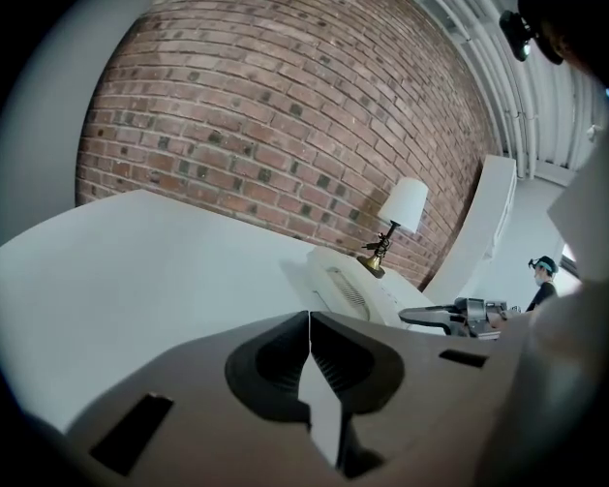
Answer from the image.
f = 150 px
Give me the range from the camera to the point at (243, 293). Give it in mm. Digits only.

214

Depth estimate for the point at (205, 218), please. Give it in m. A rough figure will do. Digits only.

0.37

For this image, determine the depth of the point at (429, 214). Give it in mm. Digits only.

679

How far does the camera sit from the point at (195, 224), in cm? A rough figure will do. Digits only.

32

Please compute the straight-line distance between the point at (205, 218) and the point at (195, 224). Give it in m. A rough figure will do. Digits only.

0.05

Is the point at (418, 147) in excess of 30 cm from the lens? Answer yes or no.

Yes.

